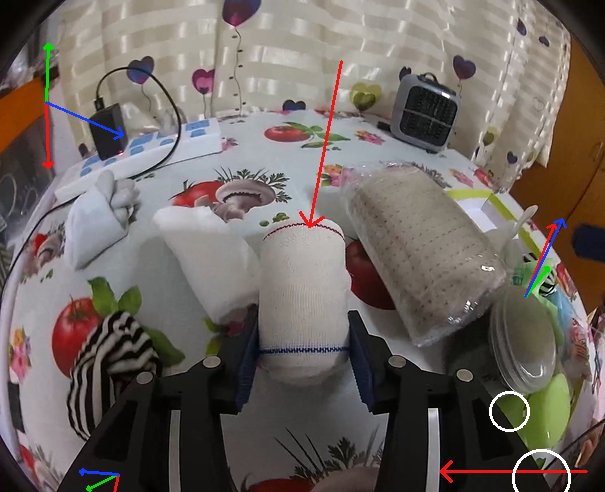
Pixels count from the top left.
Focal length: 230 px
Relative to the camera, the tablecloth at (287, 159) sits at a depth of 26 cm.
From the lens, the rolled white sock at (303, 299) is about 10 cm away.
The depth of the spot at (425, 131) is 32 cm.
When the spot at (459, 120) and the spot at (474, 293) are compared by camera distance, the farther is the spot at (459, 120).
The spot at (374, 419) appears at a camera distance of 10 cm.
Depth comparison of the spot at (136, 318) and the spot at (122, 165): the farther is the spot at (122, 165).
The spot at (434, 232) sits 11 cm from the camera.
